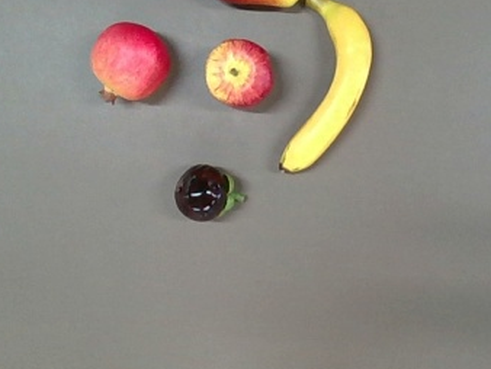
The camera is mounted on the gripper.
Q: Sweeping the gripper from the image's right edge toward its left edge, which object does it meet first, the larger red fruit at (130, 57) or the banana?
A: the banana
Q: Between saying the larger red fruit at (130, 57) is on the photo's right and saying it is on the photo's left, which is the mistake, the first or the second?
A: the first
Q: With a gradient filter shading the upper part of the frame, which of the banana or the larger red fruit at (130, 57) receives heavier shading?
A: the larger red fruit
